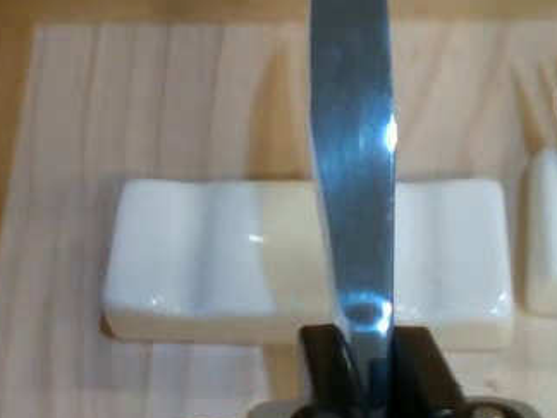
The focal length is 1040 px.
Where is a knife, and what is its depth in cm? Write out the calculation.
Pixel: (355, 133)
Edge pixels: (312, 127), (394, 122)
Apparent size = sqrt((394 - 312)^2 + (127 - 122)^2) = 82 px
Real size ≈ 1.3 cm
Depth = focal length * real size / apparent size = 1040 * 1.3 / 82 = 16.5 cm
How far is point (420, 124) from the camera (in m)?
0.307
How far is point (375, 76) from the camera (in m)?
0.170
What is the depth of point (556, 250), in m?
0.266
